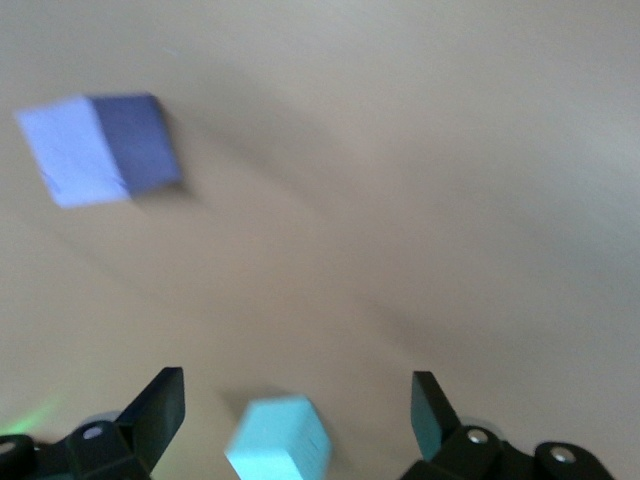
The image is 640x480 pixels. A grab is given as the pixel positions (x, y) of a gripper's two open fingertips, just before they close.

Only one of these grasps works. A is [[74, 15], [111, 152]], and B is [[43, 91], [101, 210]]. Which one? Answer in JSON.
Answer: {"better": "B", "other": "finger_hits_object"}

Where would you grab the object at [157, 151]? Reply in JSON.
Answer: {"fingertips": [[89, 78], [117, 207]]}

